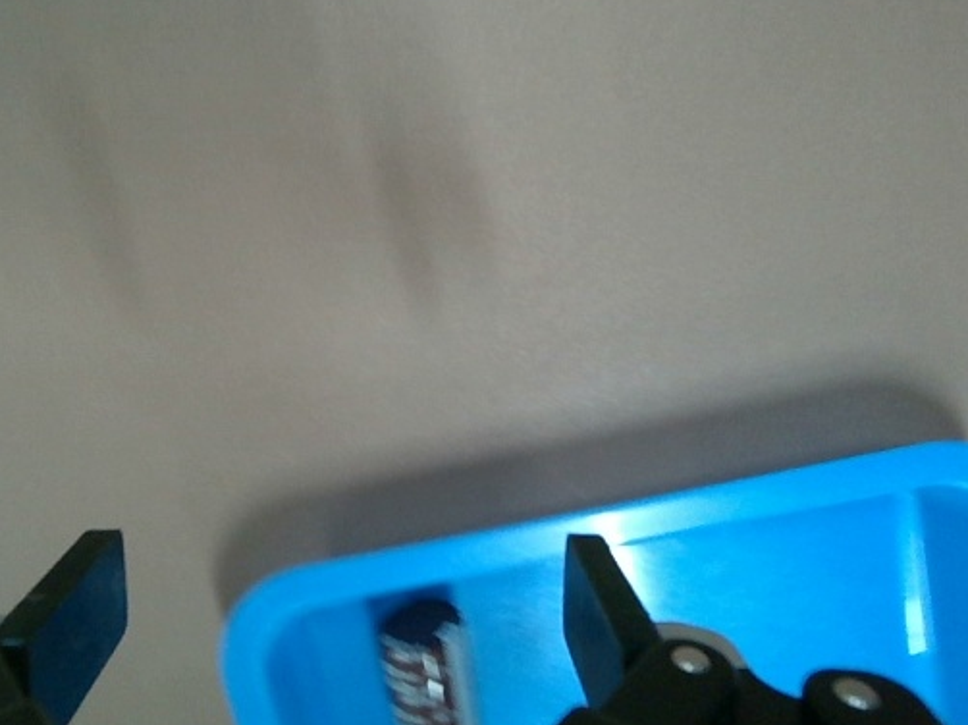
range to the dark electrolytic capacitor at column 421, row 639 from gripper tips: 10 cm
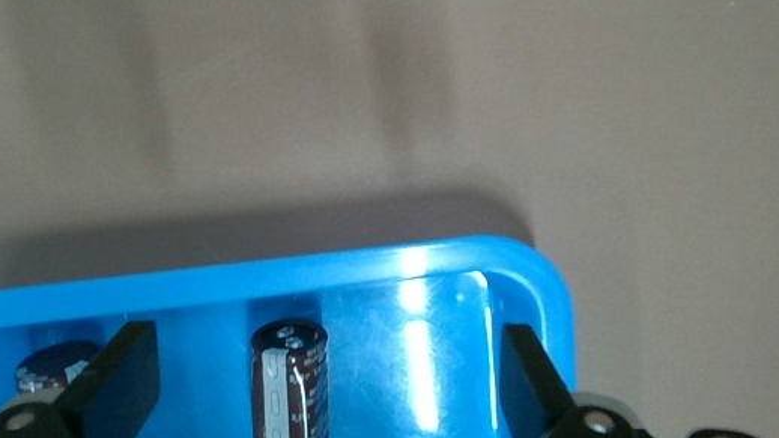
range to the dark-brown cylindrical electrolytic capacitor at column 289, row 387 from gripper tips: 6 cm
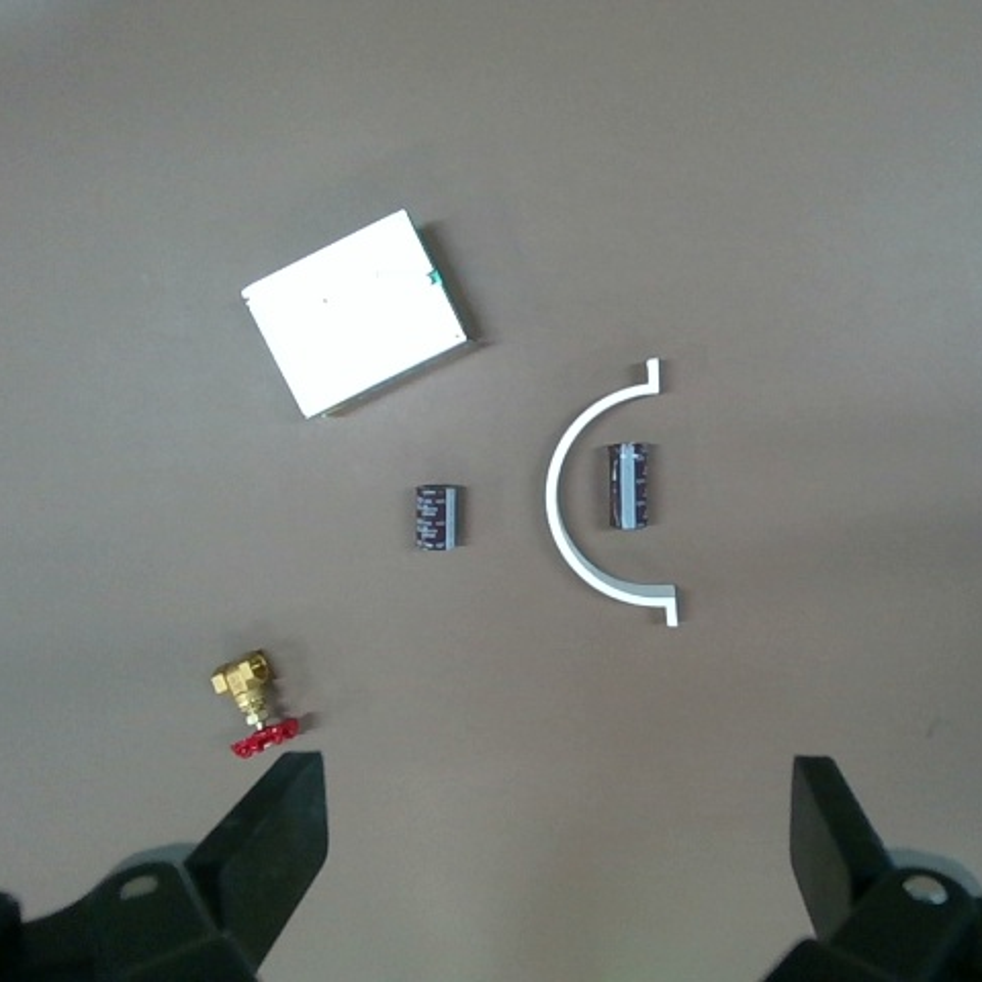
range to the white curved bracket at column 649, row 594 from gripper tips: 44 cm
